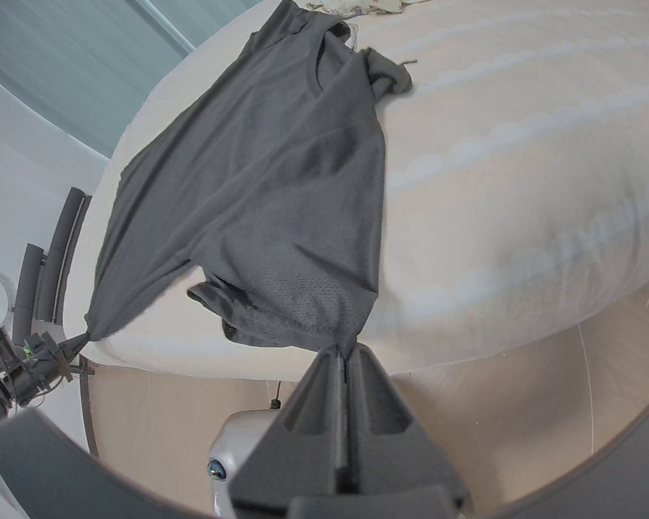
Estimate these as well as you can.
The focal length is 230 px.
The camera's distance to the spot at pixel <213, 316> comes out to 17.5 cm.
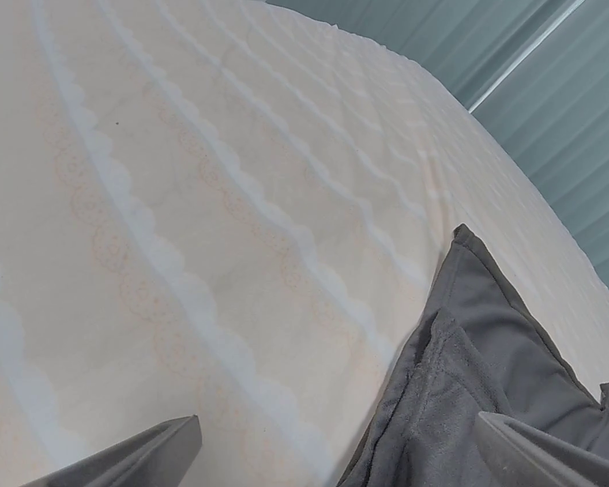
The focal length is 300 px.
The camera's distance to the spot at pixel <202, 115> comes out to 22.0 cm.
